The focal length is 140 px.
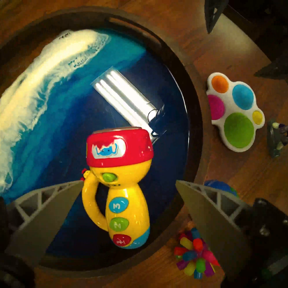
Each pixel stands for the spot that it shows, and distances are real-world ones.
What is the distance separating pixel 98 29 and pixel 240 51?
0.933 ft

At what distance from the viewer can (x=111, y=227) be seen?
0.482 feet

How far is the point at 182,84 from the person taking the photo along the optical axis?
0.213 meters

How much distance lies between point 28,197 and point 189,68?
222 mm

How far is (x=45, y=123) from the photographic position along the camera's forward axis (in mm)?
198

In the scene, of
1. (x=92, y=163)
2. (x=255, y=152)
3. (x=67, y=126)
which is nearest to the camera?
(x=92, y=163)

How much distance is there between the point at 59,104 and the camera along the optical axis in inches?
7.99

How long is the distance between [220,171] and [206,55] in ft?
0.690

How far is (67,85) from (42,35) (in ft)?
0.417

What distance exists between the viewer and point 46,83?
7.99 inches

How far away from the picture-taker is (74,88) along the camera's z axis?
20.8cm

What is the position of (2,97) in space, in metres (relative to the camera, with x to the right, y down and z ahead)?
(-0.250, -0.086, 0.192)

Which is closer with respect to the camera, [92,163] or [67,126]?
[92,163]

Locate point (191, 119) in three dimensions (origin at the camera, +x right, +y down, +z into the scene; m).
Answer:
(0.073, -0.036, 0.217)

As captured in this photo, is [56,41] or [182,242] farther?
[56,41]

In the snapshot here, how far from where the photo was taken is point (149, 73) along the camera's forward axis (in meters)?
0.222

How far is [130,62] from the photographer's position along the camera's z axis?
0.220 meters
